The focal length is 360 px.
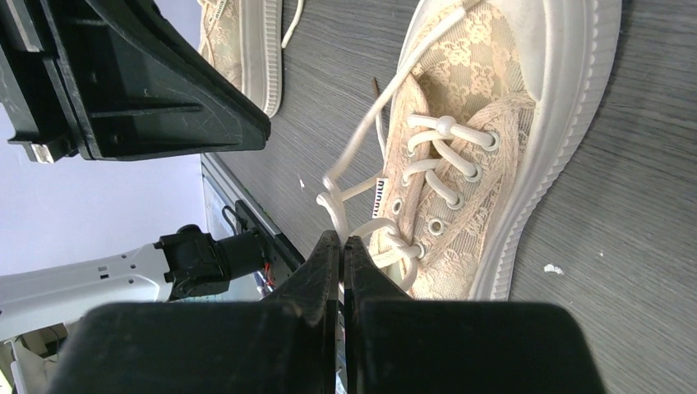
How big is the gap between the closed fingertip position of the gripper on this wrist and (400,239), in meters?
0.045

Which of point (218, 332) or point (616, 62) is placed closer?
point (218, 332)

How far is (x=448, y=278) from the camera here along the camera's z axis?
177 millimetres

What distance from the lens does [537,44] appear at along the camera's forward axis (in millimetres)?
134

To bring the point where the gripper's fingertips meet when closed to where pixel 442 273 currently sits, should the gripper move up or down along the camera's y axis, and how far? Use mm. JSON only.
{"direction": "down", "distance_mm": 21}

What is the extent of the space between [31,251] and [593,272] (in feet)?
2.743

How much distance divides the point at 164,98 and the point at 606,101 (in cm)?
20.6

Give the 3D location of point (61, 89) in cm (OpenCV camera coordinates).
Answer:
(-12.6, -4.7, 15.3)

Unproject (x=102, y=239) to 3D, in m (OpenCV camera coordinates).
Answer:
(-0.496, 0.082, 0.703)

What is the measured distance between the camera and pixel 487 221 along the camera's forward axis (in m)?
0.165

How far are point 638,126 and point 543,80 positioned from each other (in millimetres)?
53

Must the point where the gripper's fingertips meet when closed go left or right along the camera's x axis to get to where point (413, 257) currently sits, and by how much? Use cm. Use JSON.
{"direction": "right", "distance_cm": 3.4}

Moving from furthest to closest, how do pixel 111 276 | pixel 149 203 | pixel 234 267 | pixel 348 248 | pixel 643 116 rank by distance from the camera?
pixel 149 203
pixel 234 267
pixel 111 276
pixel 643 116
pixel 348 248

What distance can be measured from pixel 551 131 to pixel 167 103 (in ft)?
0.577

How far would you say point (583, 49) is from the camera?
136 mm

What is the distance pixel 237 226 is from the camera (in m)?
0.603

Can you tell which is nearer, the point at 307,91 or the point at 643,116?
the point at 643,116

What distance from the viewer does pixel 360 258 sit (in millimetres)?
108

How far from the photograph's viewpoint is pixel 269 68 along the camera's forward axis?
14.75 inches

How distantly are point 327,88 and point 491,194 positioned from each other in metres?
0.215

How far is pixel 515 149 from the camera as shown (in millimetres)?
150

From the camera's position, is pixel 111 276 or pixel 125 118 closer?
pixel 125 118

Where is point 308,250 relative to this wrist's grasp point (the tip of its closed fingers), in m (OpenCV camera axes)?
(-0.049, 0.048, 0.292)

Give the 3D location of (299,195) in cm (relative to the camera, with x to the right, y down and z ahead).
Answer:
(-6.1, -0.3, 42.6)

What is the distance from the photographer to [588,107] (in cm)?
15.4

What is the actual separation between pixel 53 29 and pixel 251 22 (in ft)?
0.769

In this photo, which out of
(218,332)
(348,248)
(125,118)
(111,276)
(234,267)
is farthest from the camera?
(234,267)
